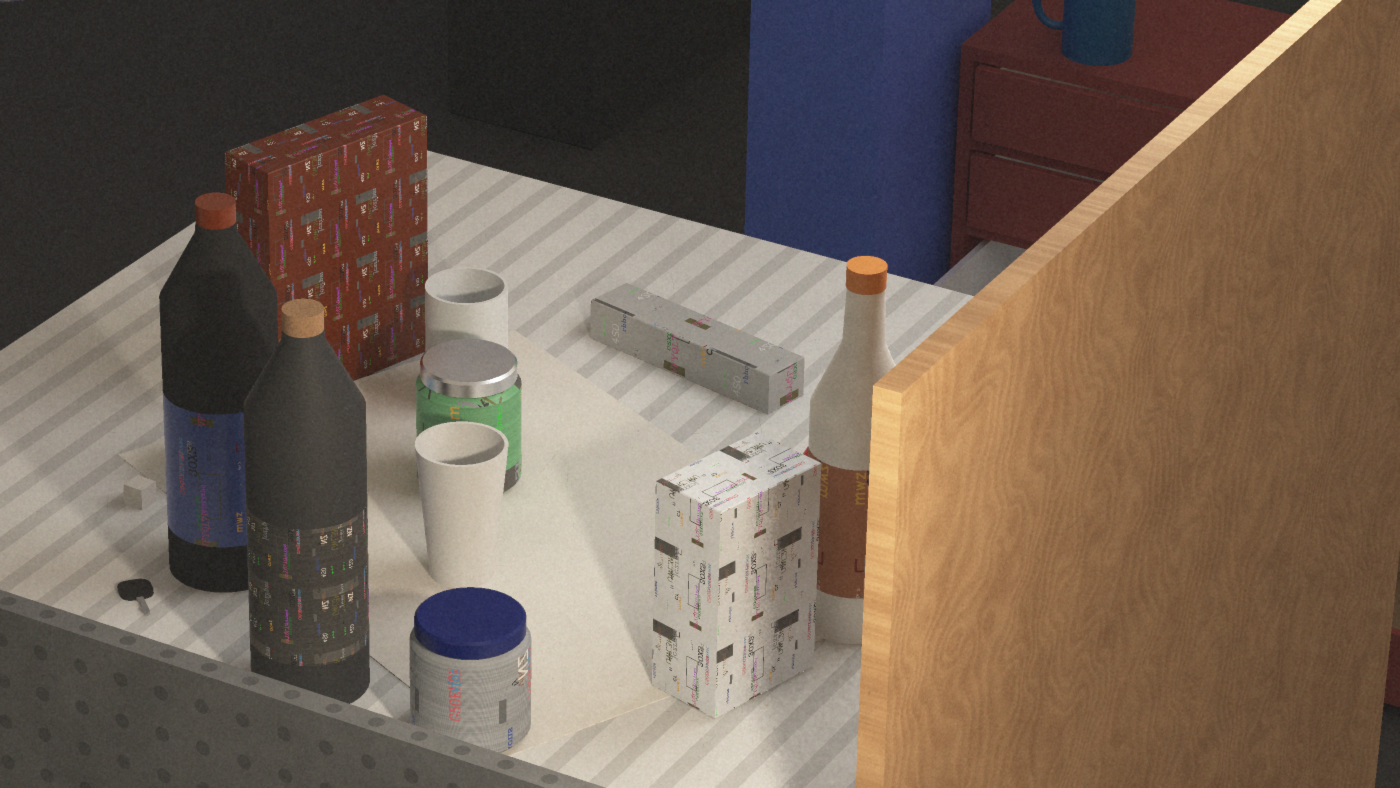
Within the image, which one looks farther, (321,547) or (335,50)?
(335,50)

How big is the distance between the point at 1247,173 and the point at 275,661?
790 mm

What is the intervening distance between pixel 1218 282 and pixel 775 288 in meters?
0.740

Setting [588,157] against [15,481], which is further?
[588,157]

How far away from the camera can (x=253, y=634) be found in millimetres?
3461

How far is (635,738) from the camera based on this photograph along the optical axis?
11.294 ft

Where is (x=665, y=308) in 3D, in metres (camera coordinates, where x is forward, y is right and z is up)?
(3.962, -0.029, 0.072)

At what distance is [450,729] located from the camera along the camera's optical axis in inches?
133.67

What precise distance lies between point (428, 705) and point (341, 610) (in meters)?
0.100

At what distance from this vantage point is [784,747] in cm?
343.6

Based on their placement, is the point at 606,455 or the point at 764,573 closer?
the point at 764,573

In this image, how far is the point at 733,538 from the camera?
3404mm

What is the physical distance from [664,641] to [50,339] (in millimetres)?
752

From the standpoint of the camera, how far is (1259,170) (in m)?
3.426

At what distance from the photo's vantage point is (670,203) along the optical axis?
6.094 m

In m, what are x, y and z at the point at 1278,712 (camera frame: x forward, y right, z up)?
(3.795, 0.465, -0.256)

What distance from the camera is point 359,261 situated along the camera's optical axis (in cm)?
386.6

